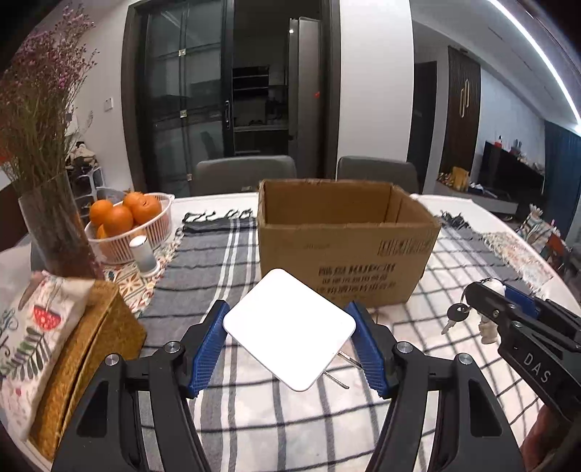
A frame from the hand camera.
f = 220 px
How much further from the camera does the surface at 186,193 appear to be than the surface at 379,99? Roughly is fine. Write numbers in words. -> forty-one centimetres
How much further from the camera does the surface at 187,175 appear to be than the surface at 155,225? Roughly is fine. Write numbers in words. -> one hundred thirteen centimetres
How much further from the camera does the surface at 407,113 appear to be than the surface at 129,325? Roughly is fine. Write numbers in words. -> one hundred five centimetres
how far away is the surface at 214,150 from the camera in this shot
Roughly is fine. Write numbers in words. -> one hundred forty-six centimetres
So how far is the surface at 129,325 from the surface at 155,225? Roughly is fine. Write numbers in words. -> twenty-six centimetres
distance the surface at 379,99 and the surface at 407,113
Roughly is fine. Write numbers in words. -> twenty-six centimetres
